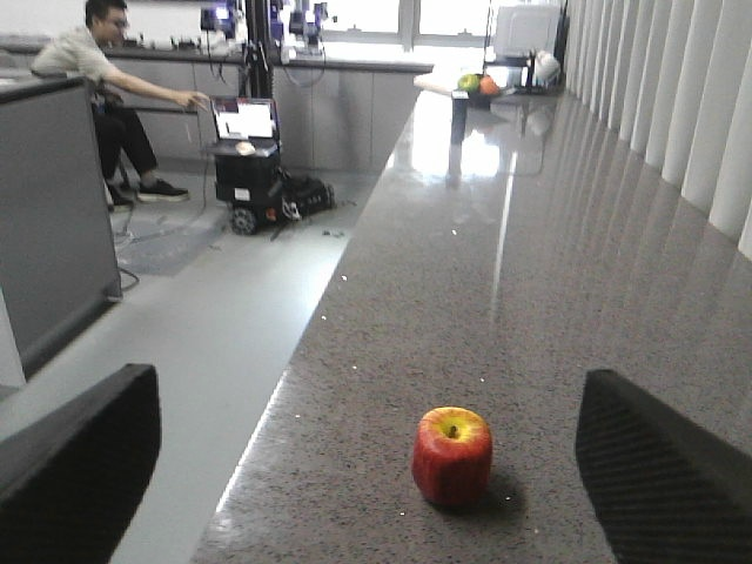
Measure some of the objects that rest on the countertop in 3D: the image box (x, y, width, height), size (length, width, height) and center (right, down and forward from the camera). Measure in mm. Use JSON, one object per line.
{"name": "red apple", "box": [411, 407, 81, 99], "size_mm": [59, 55, 64], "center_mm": [61, 149, 475]}

